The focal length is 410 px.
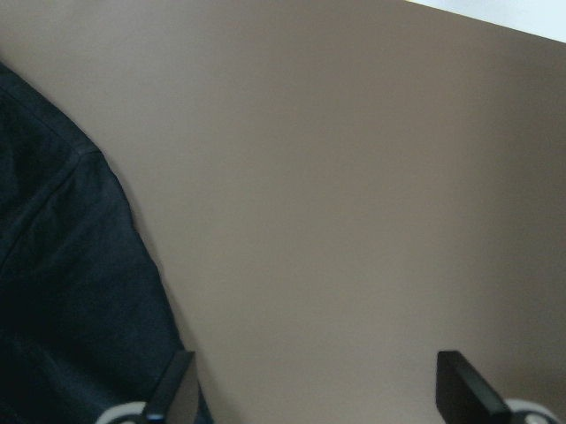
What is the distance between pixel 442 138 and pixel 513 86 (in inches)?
3.49

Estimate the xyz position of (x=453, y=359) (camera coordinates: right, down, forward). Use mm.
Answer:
(53, 47, 129)

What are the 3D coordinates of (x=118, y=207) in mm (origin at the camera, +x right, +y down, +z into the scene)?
(-123, -3, 303)

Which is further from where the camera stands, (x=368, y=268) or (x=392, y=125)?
(x=392, y=125)

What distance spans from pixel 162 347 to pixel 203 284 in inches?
1.93

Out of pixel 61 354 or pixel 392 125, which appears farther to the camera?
pixel 392 125

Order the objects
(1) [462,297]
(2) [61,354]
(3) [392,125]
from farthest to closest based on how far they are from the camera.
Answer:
(3) [392,125] → (1) [462,297] → (2) [61,354]

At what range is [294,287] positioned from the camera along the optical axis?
0.29 metres

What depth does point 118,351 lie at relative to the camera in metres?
0.27

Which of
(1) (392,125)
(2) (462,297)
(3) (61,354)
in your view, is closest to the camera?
(3) (61,354)

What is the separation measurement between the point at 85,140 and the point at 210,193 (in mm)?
105

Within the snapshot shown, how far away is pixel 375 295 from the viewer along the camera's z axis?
0.29 metres

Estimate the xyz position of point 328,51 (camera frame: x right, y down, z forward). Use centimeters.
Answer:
(4.0, -14.2, 36.4)

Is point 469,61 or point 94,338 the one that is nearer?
point 94,338

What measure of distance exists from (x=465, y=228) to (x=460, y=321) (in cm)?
7.2

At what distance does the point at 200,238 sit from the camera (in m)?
0.30

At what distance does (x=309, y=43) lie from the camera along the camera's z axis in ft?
1.20

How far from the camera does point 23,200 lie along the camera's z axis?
11.63 inches

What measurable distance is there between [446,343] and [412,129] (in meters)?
0.17

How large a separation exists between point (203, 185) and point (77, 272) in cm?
10.9

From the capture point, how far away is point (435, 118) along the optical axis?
350 mm

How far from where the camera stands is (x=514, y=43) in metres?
0.38

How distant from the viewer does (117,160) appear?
32.5 centimetres
